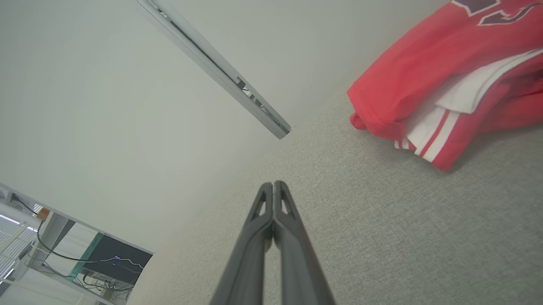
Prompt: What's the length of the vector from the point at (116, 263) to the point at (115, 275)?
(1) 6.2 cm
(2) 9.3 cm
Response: 2

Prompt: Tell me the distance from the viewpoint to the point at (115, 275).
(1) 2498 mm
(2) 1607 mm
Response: 2

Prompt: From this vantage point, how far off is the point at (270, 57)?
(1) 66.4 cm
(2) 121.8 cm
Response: 1

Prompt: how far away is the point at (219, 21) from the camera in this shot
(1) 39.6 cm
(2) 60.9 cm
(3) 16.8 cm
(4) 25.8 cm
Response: 2

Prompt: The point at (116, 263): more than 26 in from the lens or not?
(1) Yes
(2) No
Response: 1

